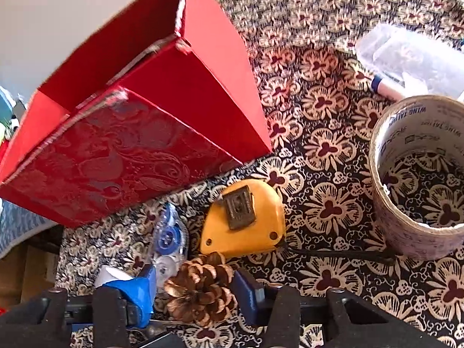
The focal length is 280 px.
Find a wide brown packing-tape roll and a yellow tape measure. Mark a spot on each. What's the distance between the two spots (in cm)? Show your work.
Wide brown packing-tape roll: at (432, 176), depth: about 14.3 cm
Yellow tape measure: at (244, 217), depth: about 19.6 cm
Gap across the image: about 13.1 cm
Depth gap = 19.6 - 14.3 = 5.3 cm
Total distance = sqrt(gap across the image^2 + depth gap^2) = sqrt(13.1^2 + 5.3^2) = 14.1 cm
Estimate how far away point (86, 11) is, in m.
0.56
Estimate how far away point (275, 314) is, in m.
0.07
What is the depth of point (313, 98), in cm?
22.3
